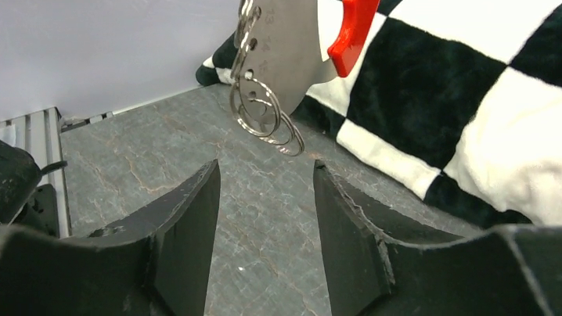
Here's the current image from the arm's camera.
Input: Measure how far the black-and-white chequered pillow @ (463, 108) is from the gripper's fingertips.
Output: 30.1 centimetres
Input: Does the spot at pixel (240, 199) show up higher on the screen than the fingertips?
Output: no
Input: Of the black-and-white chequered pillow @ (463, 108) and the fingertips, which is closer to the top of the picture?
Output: the black-and-white chequered pillow @ (463, 108)
